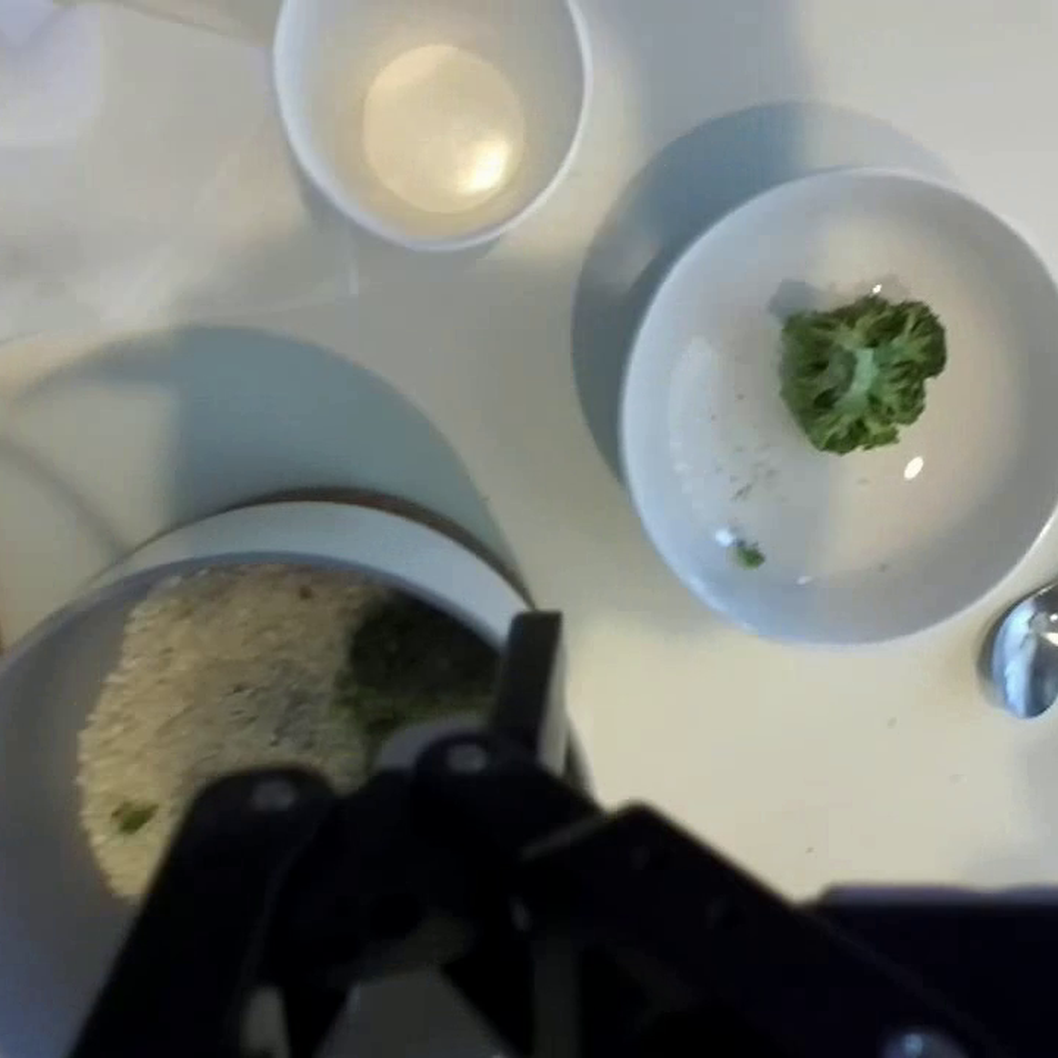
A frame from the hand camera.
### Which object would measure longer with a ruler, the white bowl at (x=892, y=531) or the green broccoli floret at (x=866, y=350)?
The white bowl.

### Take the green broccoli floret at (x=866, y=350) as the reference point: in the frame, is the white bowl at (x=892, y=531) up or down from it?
Down.

